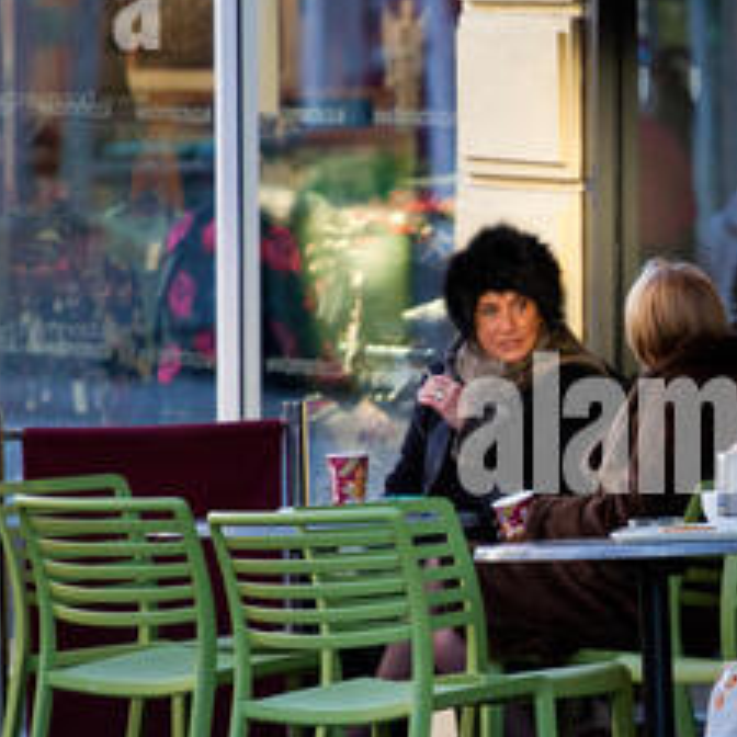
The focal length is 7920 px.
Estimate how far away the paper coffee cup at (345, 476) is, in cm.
2028.1
